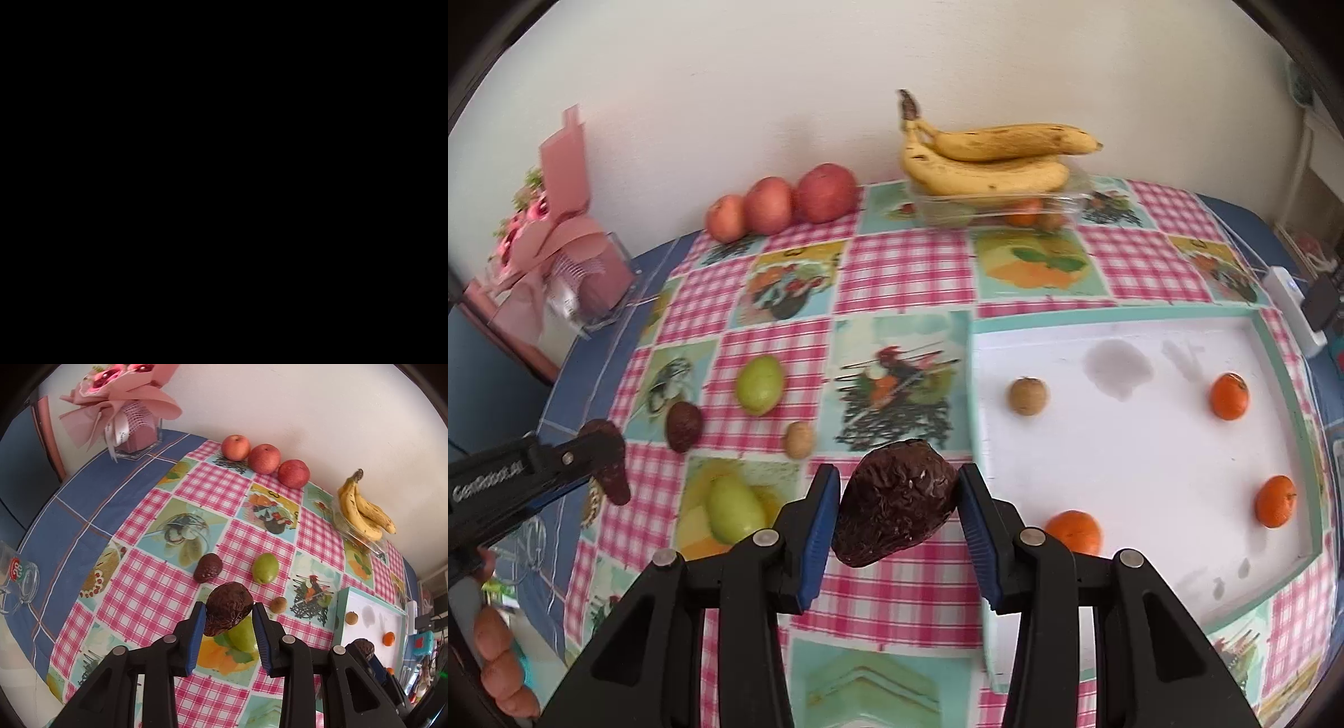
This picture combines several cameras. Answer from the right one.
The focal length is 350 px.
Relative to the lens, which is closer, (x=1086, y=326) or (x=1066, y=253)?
(x=1086, y=326)

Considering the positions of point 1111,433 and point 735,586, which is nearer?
point 735,586

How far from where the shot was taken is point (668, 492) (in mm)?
242

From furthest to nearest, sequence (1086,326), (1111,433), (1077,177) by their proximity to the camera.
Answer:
(1077,177) → (1086,326) → (1111,433)

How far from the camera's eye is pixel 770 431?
0.829 feet

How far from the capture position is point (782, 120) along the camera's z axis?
0.34 metres

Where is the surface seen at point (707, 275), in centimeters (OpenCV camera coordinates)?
(-23.9, -14.0, 37.9)

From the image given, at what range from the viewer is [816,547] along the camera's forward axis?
76 mm

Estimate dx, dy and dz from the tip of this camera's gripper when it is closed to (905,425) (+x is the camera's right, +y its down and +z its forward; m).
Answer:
(0.006, -0.009, 0.104)

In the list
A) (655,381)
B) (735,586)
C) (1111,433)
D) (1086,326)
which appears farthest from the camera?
(655,381)

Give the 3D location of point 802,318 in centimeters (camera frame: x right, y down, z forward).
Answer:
(-8.4, -6.0, 29.9)

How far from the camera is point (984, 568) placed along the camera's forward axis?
74 millimetres

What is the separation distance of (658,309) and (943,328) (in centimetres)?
37.6

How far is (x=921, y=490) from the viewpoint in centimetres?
10.0

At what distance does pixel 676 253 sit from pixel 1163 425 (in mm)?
668

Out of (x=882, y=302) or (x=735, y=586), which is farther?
(x=882, y=302)

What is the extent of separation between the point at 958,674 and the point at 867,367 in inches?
8.84

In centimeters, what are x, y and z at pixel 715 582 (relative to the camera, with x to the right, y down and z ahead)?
(-4.1, 4.6, 6.2)

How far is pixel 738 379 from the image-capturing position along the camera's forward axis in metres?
0.24

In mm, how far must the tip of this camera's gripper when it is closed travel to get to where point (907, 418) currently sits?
108

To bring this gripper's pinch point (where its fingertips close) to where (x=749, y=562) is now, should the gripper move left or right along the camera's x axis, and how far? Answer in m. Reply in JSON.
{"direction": "left", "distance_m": 0.033}

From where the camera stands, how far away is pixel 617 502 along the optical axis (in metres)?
0.15

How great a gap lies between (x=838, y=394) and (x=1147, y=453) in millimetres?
226

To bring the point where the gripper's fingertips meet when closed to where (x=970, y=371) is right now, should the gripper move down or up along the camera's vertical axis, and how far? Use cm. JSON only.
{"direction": "up", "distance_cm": 4.5}

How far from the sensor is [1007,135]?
25.6 centimetres

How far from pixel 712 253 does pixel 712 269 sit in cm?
5.6

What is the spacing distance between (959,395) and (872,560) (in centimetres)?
14.5
